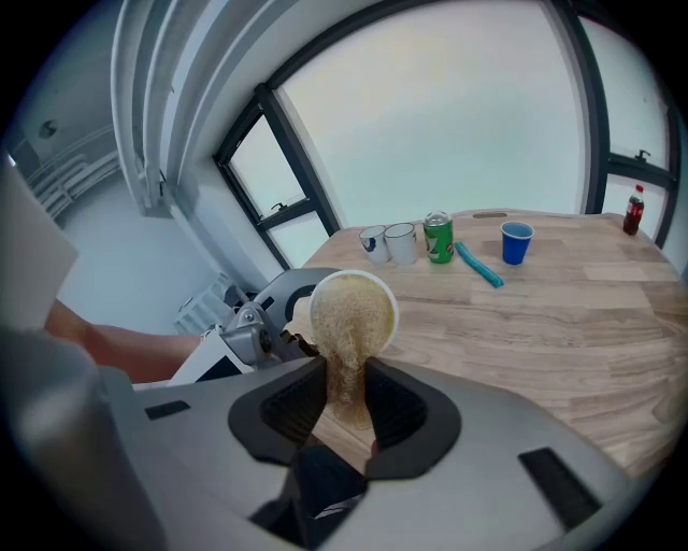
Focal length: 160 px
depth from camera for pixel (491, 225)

Around 387 mm.

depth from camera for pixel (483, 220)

Around 422 mm.

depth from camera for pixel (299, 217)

Around 1270 mm.

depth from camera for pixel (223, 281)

Around 1566 mm.

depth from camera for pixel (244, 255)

Around 1544 mm.

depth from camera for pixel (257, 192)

Around 1295 mm.

